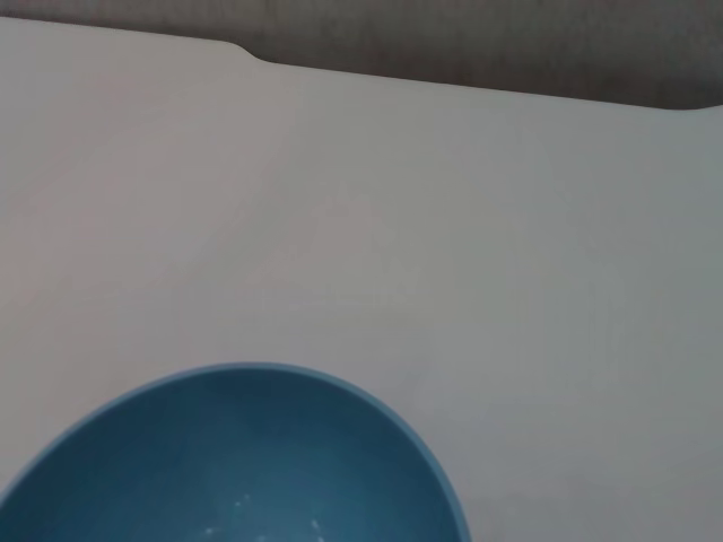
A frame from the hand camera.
pixel [602, 67] distance from viewpoint: 488 millimetres.
pixel of the bowl: [238, 463]
